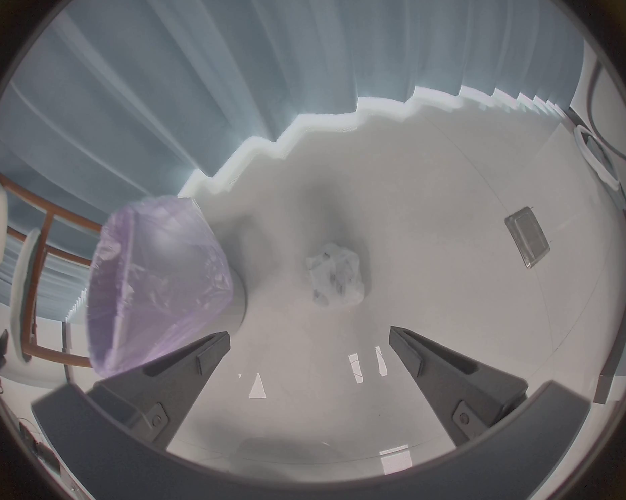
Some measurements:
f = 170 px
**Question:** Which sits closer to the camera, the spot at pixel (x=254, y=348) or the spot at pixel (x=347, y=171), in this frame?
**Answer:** The spot at pixel (x=254, y=348)

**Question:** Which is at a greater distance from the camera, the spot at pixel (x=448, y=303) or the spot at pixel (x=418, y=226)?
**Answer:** The spot at pixel (x=418, y=226)

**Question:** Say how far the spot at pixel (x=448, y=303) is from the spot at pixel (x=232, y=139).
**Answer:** 66.0cm

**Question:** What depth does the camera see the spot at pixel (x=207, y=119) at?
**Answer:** 33.9cm

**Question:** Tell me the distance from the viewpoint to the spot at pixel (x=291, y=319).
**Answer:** 29.9cm

